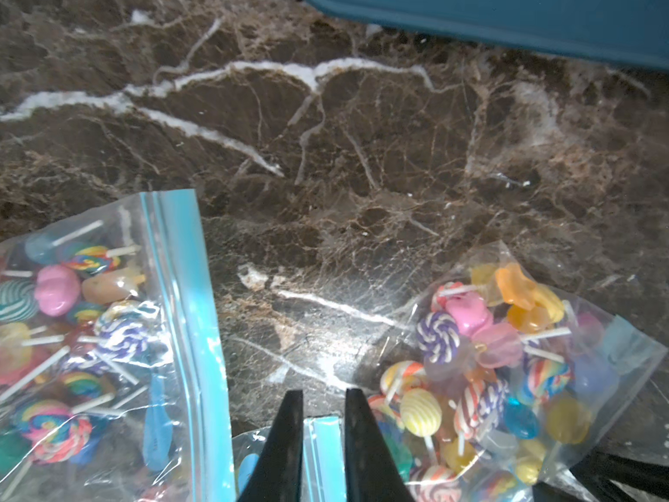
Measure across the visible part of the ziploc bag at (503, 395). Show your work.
True size: about 12.5 cm
Endpoints: (406, 322), (583, 456)
Size in the image = sqrt((583 - 406)^2 + (456 - 322)^2) = 222 px
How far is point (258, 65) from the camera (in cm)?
14.5
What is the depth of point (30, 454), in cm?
14.5
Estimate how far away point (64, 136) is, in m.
0.15
